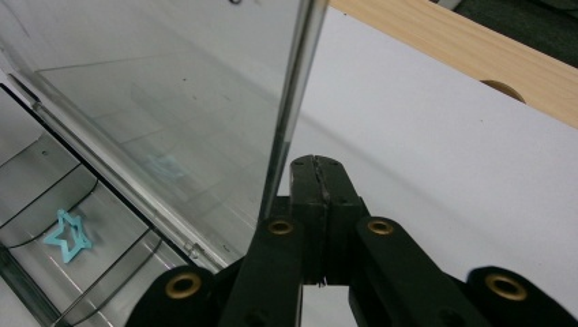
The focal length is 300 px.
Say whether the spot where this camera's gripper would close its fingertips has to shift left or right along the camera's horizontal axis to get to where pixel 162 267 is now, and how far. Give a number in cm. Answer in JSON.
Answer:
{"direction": "left", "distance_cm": 7.9}

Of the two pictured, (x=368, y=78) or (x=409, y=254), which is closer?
(x=409, y=254)

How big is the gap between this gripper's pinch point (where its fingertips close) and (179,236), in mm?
64

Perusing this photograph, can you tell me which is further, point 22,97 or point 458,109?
point 458,109

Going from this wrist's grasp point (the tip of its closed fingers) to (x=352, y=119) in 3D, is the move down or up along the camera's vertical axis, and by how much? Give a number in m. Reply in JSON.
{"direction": "up", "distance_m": 0.041}

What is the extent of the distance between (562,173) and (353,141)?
14.3cm

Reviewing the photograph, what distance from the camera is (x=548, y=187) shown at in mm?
196

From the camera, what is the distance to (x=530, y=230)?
18.2cm

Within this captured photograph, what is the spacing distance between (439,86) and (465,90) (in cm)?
2.0

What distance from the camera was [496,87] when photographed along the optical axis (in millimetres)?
268

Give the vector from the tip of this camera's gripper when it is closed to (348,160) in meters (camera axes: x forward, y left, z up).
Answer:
(0.089, -0.032, 0.011)

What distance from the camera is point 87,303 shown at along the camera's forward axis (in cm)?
15.3

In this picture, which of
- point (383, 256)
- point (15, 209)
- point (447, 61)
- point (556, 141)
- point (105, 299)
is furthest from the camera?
point (447, 61)

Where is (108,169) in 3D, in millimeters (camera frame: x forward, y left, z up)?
(145, 88, -3)

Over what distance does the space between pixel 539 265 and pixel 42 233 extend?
11.45 inches

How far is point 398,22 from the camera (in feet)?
0.99

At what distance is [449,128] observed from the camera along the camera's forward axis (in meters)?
0.21

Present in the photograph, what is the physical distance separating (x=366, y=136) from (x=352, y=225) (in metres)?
0.14

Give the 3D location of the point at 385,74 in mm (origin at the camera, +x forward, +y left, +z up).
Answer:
(237, -78, 72)

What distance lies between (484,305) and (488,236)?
15.3cm

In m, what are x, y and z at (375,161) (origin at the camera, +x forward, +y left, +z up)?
(0.201, -0.060, 0.002)

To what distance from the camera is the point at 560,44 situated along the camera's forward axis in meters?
1.24

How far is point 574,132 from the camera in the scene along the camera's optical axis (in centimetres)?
21.5

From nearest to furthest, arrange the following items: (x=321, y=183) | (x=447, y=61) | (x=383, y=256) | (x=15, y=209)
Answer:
(x=383, y=256), (x=321, y=183), (x=15, y=209), (x=447, y=61)

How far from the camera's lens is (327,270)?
0.08m

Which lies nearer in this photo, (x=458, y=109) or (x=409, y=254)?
(x=409, y=254)
